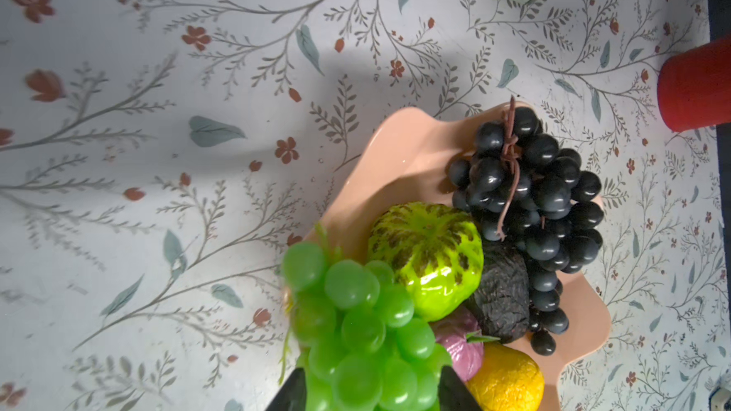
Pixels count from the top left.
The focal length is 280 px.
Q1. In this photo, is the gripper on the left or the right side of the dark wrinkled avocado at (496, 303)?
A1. Left

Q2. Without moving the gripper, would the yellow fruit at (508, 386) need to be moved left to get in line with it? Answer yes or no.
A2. Yes

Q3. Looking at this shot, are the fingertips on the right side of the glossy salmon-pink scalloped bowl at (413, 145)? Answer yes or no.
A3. No

